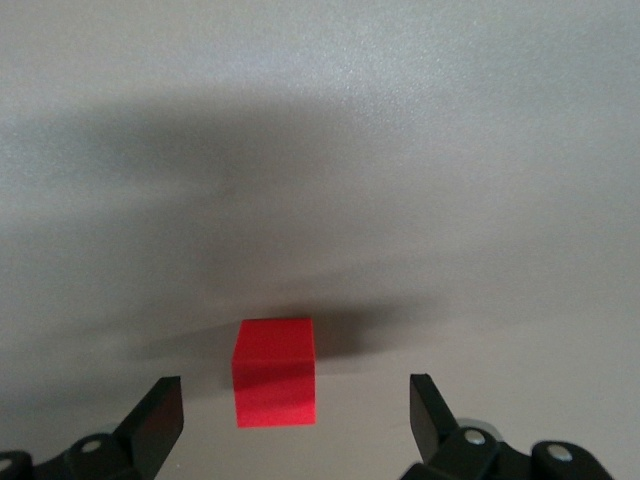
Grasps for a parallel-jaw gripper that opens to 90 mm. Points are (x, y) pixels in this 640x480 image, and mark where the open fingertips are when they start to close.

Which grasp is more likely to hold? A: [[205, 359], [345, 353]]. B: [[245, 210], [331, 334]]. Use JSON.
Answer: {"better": "A", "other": "slips"}

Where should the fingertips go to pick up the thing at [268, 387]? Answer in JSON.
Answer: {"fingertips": [[218, 361], [334, 357]]}

